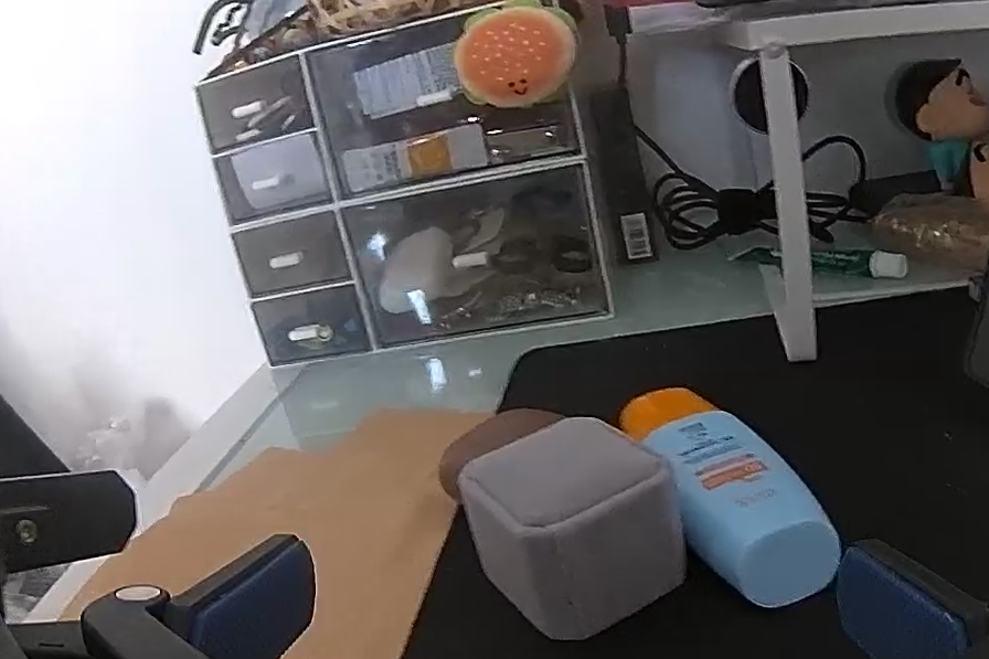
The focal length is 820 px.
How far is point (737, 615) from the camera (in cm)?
21.7
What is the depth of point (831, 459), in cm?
28.0
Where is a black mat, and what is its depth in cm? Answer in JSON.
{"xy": [979, 488], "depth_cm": 24.4}
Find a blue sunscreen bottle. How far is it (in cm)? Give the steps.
Location: (730, 488)
Edges: (688, 547), (792, 469)
Apparent size = √((792 − 688)² + (547 − 469)²) = 130 px
True size ≈ 3.9 cm
Distance = focal length × true size / apparent size = 820 × 3.9 / 130 = 24.6 cm
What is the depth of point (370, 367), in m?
0.465
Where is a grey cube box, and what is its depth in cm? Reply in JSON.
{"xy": [570, 525], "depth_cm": 20.6}
